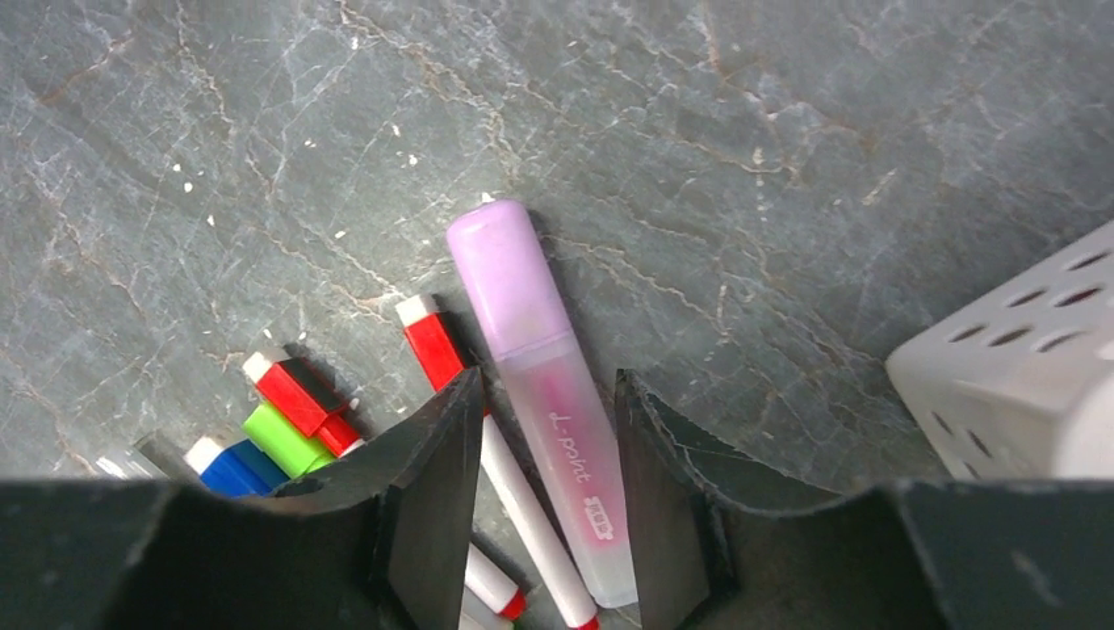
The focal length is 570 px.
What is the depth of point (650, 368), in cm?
16.6
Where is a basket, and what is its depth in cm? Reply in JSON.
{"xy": [1005, 376], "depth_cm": 10.0}
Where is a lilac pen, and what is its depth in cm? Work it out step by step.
Pixel: (576, 454)
Edge pixels: (518, 420), (596, 390)
Size in the image = sqrt((596 - 518)^2 + (420 - 390)^2) = 84 px
Physical size: about 2.3 cm
Depth = focal length * physical size / size in the image = 570 * 2.3 / 84 = 15.6 cm
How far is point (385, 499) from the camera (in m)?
0.07
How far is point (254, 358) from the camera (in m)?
0.17
